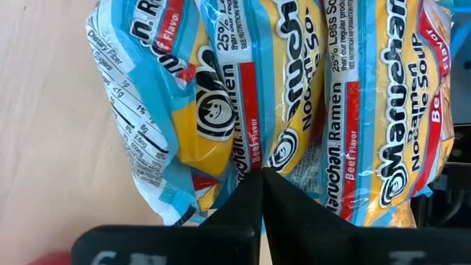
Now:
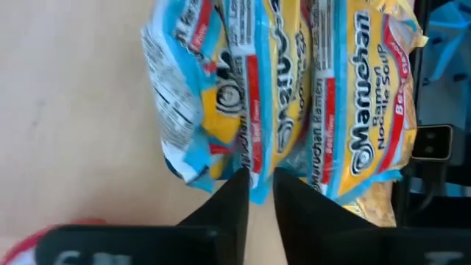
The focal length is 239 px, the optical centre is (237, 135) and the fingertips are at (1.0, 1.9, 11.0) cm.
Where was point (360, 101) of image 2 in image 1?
[393, 113]
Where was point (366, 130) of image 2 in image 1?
[399, 150]
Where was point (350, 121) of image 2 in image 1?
[380, 139]
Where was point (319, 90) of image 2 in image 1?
[337, 98]
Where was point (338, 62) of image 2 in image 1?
[364, 60]
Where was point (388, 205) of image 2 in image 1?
[412, 220]
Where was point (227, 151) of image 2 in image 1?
[217, 182]
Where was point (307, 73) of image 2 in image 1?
[318, 72]
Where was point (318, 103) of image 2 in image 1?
[335, 115]
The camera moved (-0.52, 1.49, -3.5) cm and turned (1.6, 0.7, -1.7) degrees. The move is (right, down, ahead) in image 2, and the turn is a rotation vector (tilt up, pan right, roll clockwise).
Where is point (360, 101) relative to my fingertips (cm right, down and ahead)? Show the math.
In image 1: (393, 113)
Lens distortion: small
Corrected for the turn = (393, 113) rotated by (-1.6, -0.7, 1.7) degrees = (389, 124)
Disparity in x = 389 − 360 = 29 px
Pixels from centre = 389 − 237 = 152 px
Depth = (focal length × move right − pixels from centre × move ahead) / disparity = (239 × (-0.52) − 152 × (-3.5)) / 29 = (-124.28 − (-532)) / 29 = 407.72 / 29 = 14.1 cm
Right of the camera = (x − centre x) × depth / focal length = (360 − 237) × 14.1 / 239 = 7.3 cm
Down from the camera = (y − centre y) × depth / focal length = (101 − 135) × 14.1 / 239 = -2.0 cm
Offset = (right, down, depth) − fingertips = (7.3, -2.0, 14.1) − (1.0, 1.9, 11.0) = (6.3, -3.9, 3.1) cm
Is that point where the fingertips would close? no
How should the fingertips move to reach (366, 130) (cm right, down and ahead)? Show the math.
In image 1: (399, 150)
Lens distortion: small
Corrected for the turn = (399, 150) rotated by (-1.6, -0.7, 1.7) degrees = (395, 161)
Disparity in y = 161 − 130 = 31 px
Pixels from centre = 161 − 135 = 26 px
Depth = (focal length × move down − pixels from centre × move ahead) / disparity = (239 × 1.49 − 26 × (-3.5)) / 31 = (356.11 − (-91)) / 31 = 447.11 / 31 = 14.4 cm
Right of the camera = (x − centre x) × depth / focal length = (366 − 237) × 14.4 / 239 = 7.8 cm
Down from the camera = (y − centre y) × depth / focal length = (130 − 135) × 14.4 / 239 = -0.3 cm
Offset = (right, down, depth) − fingertips = (7.8, -0.3, 14.4) − (1.0, 1.9, 11.0) = (6.8, -2.2, 3.4) cm
Is that point where the fingertips would close? no
